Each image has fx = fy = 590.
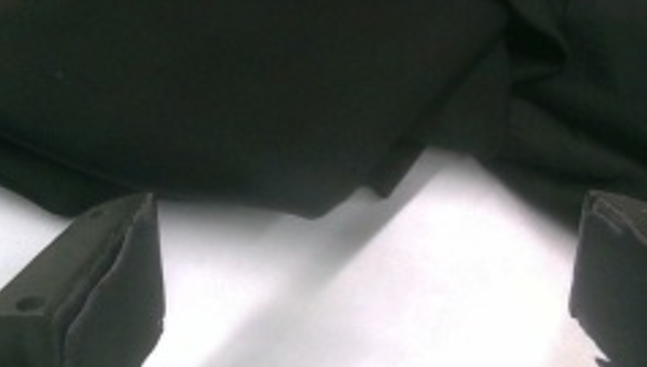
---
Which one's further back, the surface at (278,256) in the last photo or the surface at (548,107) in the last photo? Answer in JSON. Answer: {"result": "surface at (548,107) in the last photo"}
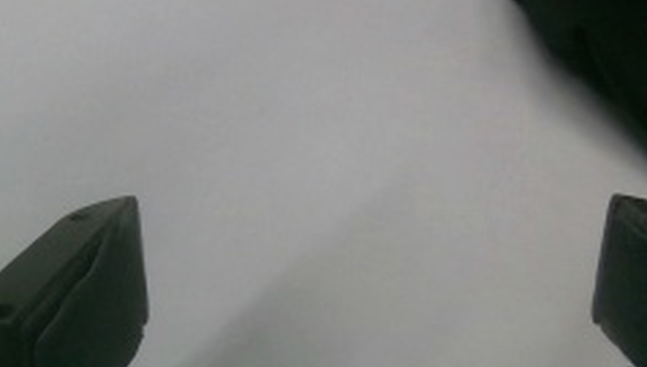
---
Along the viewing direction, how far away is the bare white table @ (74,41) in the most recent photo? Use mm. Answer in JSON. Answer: {"result_mm": 186}
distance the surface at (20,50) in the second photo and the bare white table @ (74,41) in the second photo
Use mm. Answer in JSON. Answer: {"result_mm": 16}
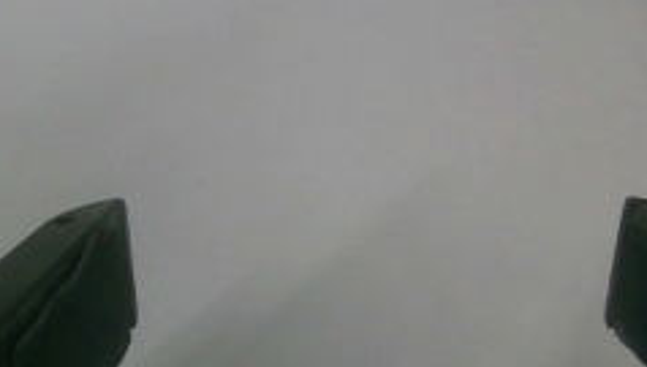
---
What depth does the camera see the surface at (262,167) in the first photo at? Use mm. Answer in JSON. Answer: {"result_mm": 150}
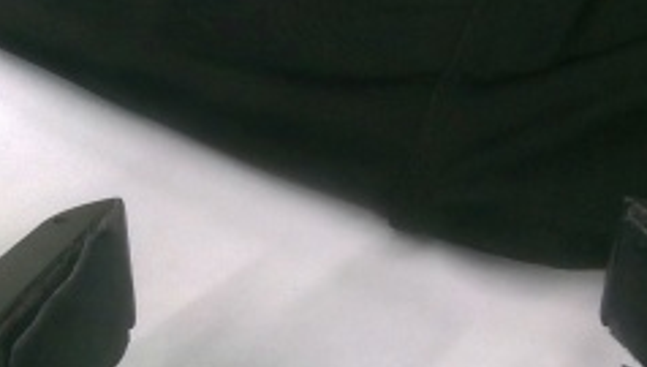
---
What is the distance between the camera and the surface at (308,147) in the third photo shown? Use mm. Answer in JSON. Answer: {"result_mm": 162}
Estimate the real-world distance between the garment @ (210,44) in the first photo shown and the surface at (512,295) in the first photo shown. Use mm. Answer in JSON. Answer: {"result_mm": 109}
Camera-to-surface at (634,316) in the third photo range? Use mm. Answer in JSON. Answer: {"result_mm": 90}
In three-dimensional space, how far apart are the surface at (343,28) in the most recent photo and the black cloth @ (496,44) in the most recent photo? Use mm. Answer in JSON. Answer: {"result_mm": 46}
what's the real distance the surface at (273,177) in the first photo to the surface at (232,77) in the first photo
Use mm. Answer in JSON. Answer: {"result_mm": 31}
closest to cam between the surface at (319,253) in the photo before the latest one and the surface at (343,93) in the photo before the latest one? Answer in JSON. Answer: {"result": "surface at (319,253) in the photo before the latest one"}
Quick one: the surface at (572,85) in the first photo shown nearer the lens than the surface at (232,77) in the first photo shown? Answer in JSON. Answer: {"result": false}
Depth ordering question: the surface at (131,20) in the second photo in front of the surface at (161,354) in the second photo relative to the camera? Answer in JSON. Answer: {"result": false}
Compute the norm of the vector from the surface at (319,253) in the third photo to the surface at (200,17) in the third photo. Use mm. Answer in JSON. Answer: {"result_mm": 87}
